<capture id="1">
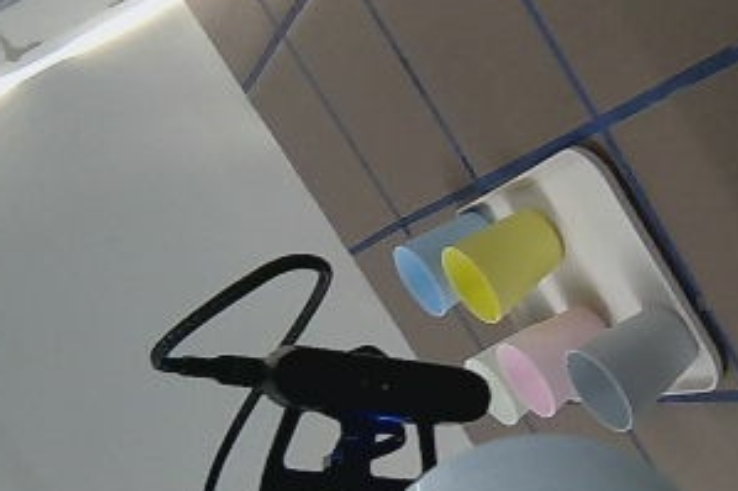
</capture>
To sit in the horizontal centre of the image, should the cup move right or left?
left
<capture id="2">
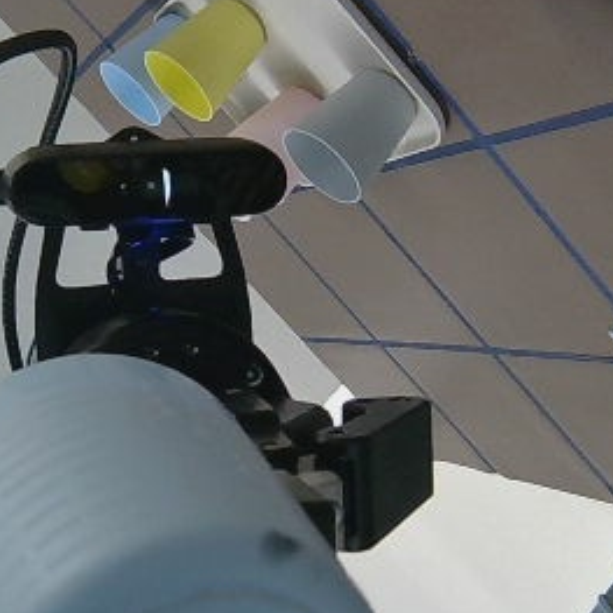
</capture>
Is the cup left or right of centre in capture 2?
left
